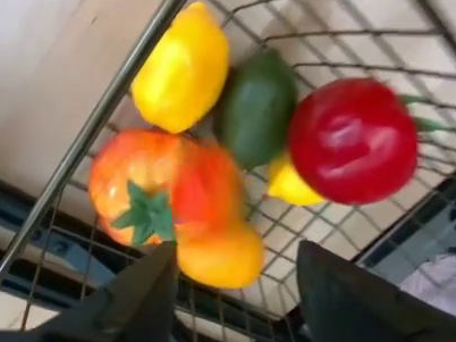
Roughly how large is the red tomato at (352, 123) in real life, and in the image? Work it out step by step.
Physical span ≈ 6.3 cm
Endpoints: (352, 78), (352, 203)
Apparent span = 203 − 78 = 125 px
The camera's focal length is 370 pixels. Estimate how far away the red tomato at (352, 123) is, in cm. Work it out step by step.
Depth = focal length × physical span / apparent span = 370 × 6.3 / 125 = 18.6 cm
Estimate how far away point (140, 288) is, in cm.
7.7
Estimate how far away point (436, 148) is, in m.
0.319
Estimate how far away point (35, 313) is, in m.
0.307
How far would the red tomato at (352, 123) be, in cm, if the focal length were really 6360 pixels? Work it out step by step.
Depth = focal length × physical span / apparent span = 6360 × 6.3 / 125 = 320.5 cm
